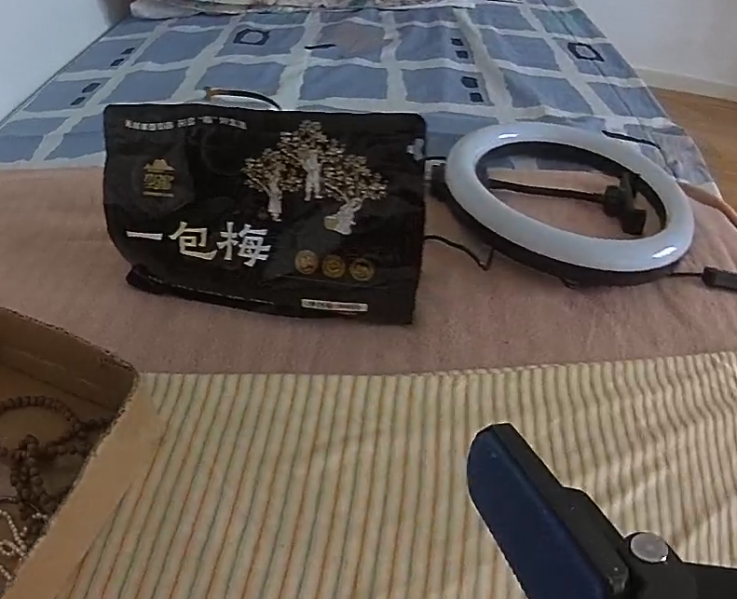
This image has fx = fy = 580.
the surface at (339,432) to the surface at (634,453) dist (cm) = 19.3
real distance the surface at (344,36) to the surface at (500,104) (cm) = 33.1
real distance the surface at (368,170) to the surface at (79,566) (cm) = 30.1
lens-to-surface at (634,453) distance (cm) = 33.4
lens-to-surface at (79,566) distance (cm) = 27.0
